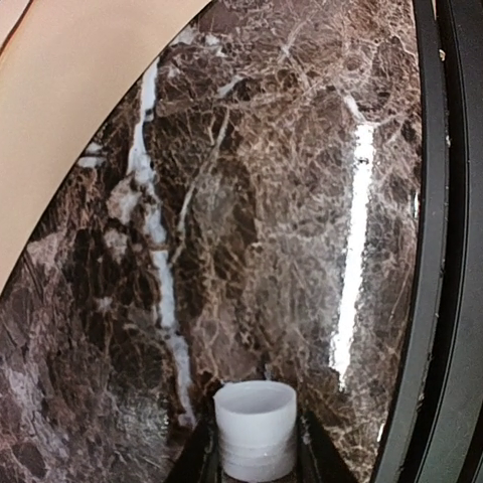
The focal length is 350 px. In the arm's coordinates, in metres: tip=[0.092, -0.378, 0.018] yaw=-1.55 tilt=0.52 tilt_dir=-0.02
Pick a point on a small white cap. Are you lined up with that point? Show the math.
Small white cap: at (256, 412)
Where the gripper would land: (259, 425)
Offset right in the image ≈ -0.001 m
Offset up in the image ≈ 0.012 m
Image right, in the arm's axes = (cos(yaw), sin(yaw)) = (cos(-1.55), sin(-1.55)) = (0.021, -1.000)
Image up, in the arm's axes = (-sin(yaw), cos(yaw)) = (1.000, 0.021)
Move = offset right * image right + offset up * image up = -0.001 * (0.021, -1.000) + 0.012 * (1.000, 0.021) = (0.012, 0.001) m
Goal = tip + move = (0.092, -0.378) + (0.012, 0.001) = (0.104, -0.377) m
Length of the move = sqrt(0.012^2 + 0.001^2) = 0.012 m
Lined up (within 0.02 m)? 0.012 < 0.02, so yes
